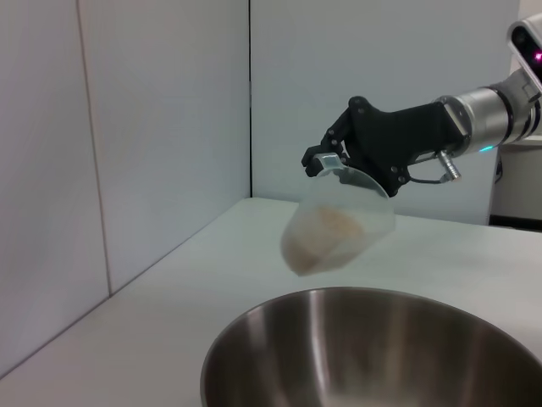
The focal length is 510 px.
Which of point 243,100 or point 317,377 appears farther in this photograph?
point 243,100

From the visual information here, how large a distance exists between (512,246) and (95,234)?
0.556 meters

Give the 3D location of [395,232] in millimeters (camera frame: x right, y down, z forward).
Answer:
(195, 41, 778)

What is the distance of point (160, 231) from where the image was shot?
0.674 m

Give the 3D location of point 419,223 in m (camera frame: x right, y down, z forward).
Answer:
(0.242, 0.028, 0.813)

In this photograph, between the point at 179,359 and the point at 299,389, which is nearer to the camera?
the point at 299,389

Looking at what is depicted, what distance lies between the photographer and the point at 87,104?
513 millimetres

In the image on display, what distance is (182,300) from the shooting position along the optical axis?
0.585 metres

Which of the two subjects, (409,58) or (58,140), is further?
(409,58)

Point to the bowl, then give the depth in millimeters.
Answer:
[373,348], 408 millimeters

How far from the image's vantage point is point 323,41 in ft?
2.700

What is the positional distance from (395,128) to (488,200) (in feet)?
1.469

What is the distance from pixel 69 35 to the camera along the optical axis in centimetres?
47.8

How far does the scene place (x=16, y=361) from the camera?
471 mm

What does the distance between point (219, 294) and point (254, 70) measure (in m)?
0.440

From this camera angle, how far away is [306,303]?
0.408 m

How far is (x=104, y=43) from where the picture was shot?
52.4 centimetres

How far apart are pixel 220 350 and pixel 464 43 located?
61.0 cm

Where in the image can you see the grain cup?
(334,228)
